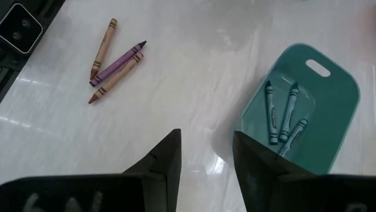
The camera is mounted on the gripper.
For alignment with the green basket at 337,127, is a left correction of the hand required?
Nope
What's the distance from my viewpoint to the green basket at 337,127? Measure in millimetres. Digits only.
222
